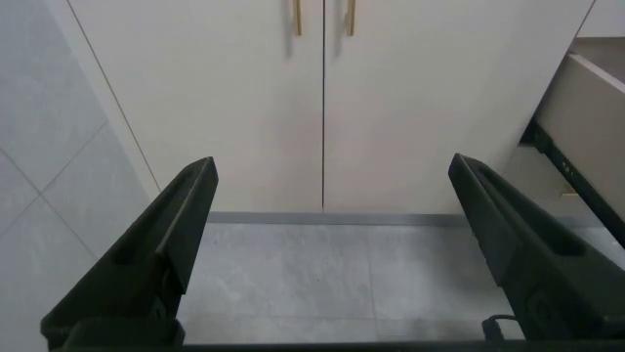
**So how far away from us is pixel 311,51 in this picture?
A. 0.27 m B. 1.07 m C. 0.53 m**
C. 0.53 m

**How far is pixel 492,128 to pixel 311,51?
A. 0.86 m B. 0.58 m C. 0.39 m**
C. 0.39 m

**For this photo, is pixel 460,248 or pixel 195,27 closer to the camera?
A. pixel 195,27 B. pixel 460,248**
A. pixel 195,27

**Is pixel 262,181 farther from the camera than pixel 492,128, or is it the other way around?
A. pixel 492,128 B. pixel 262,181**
B. pixel 262,181

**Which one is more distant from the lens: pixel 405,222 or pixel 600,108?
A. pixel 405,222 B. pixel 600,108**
A. pixel 405,222

